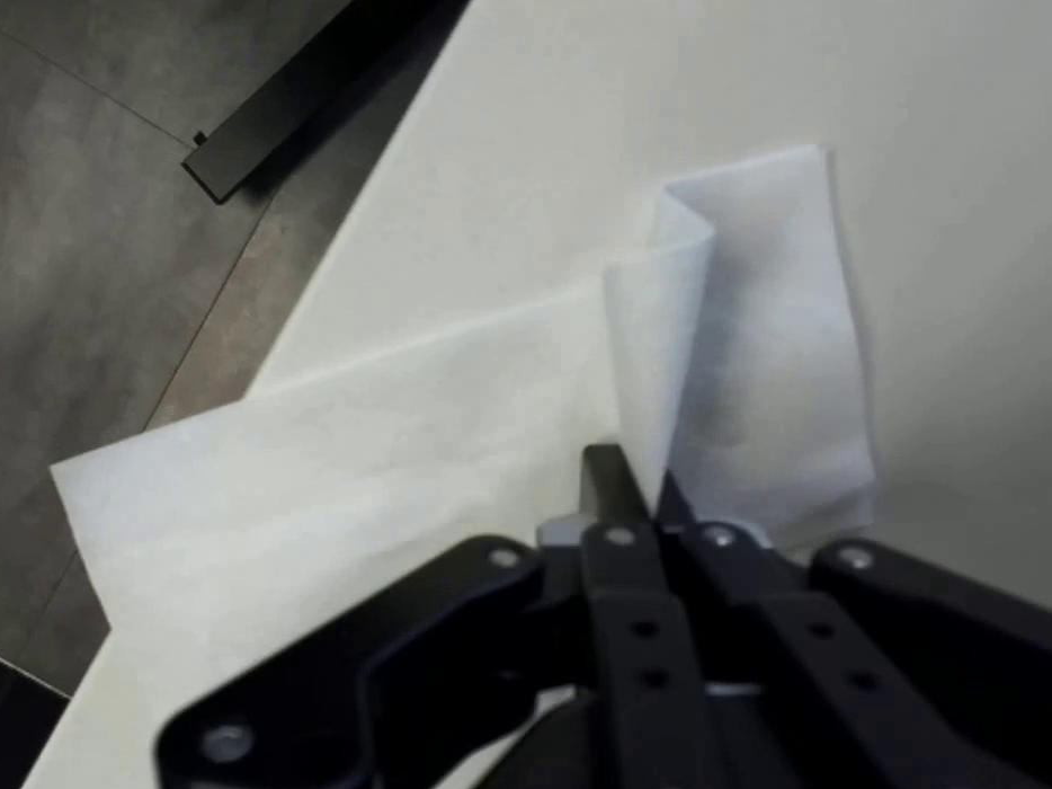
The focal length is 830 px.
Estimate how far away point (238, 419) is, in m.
0.173
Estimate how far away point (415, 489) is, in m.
0.177
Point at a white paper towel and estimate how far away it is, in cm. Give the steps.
Pixel: (264, 508)
Opposite edges: (83, 557), (849, 318)
Size in pixels = √((849 - 83)² + (557 - 318)²) = 802 px
Physical size ≈ 16.9 cm
Depth = focal length · physical size / size in pixels = 830 · 16.9 / 802 = 17.5 cm
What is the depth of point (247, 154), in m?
1.046
